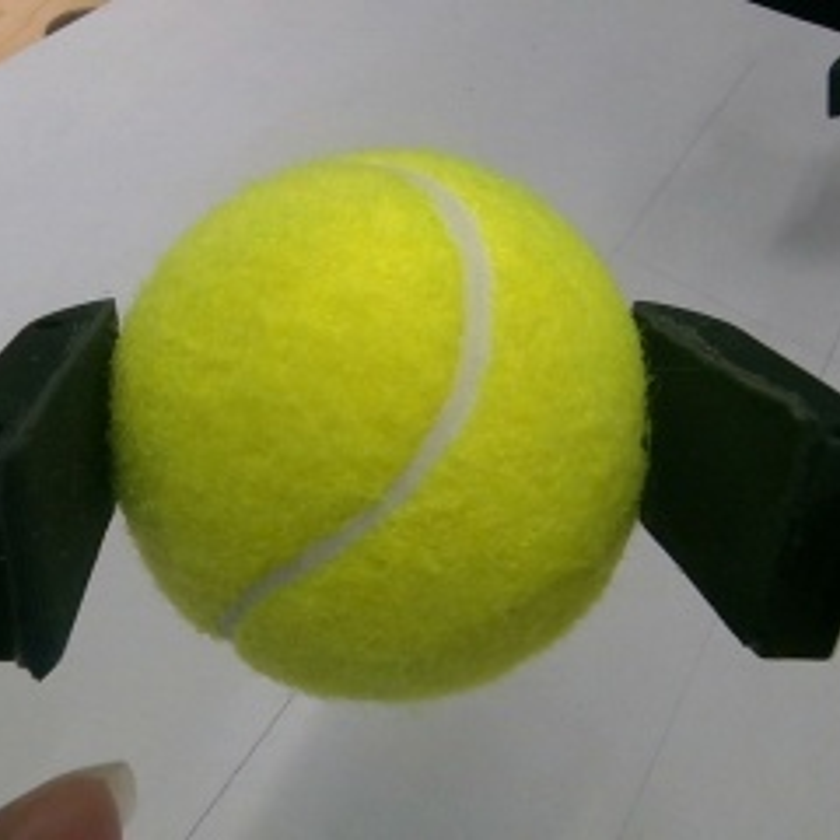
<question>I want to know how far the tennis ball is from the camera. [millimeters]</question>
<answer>81 mm.</answer>
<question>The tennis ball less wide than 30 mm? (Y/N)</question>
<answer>N.</answer>
